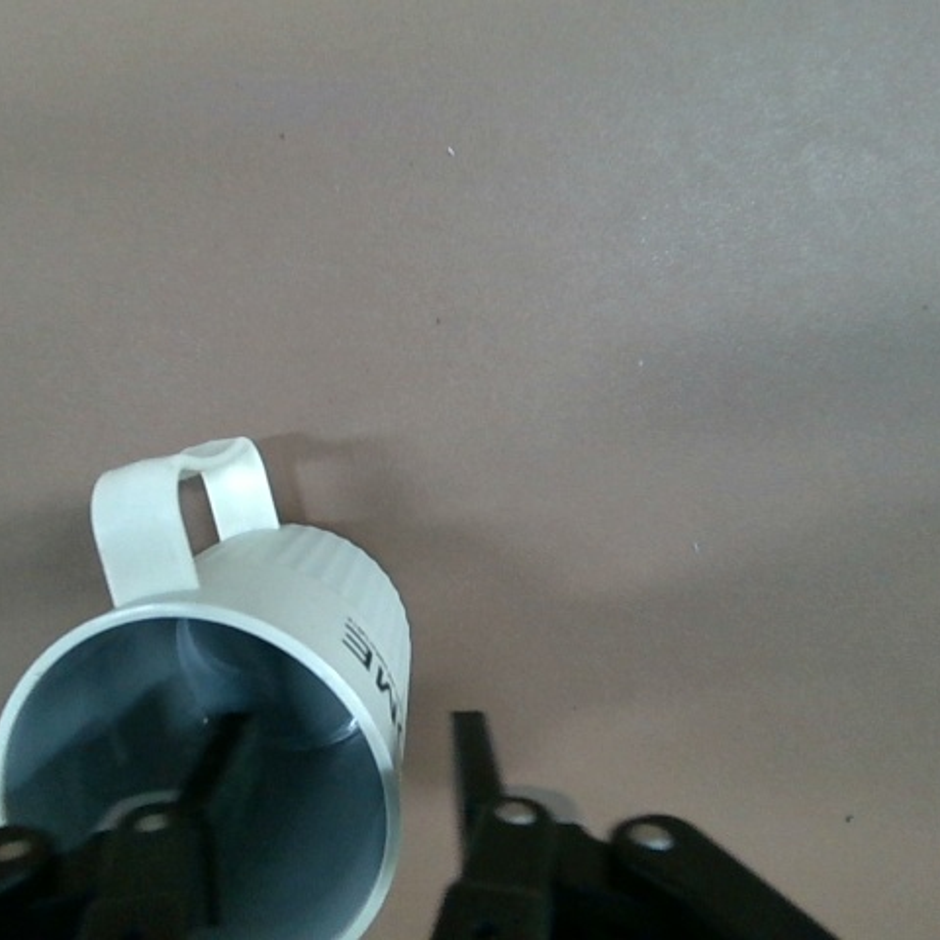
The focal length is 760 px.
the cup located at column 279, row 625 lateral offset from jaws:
left: 0.5 in
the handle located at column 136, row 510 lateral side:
left
